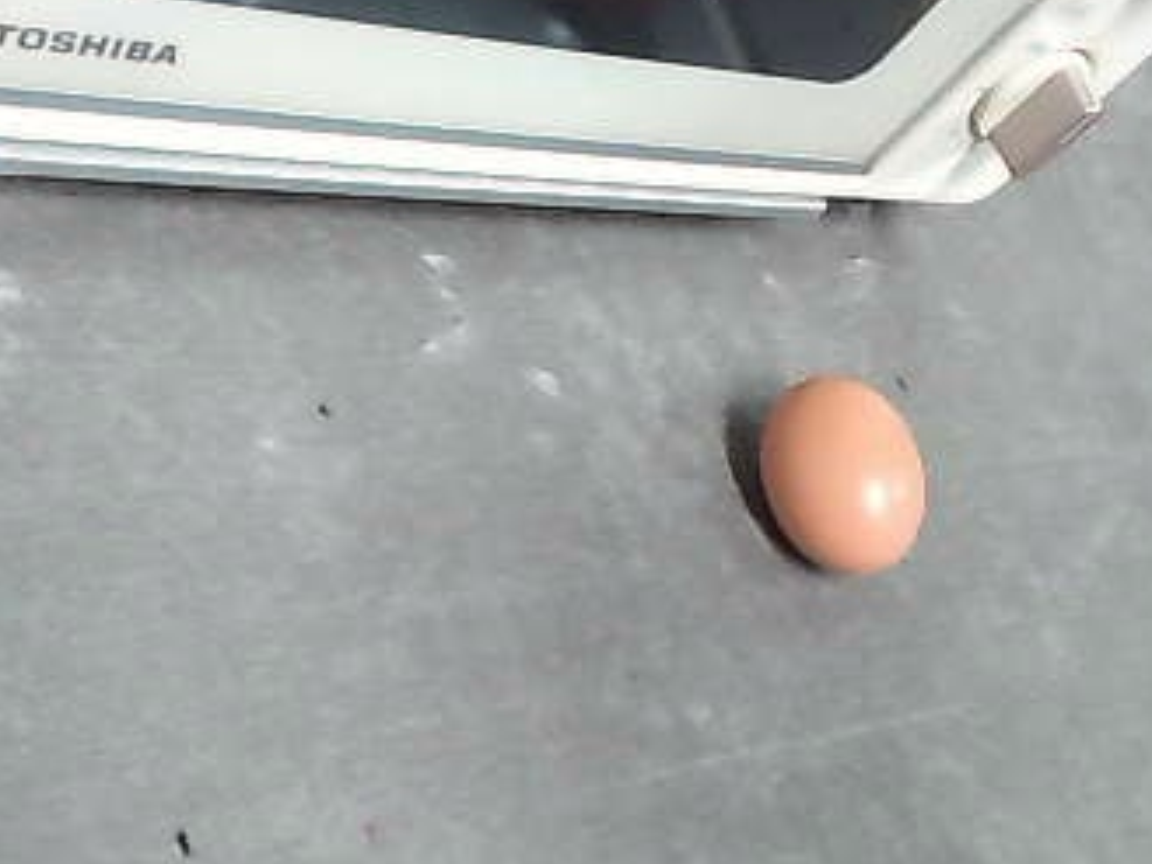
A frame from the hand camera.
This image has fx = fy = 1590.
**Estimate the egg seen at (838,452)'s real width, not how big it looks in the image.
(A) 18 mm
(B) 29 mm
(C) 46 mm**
C

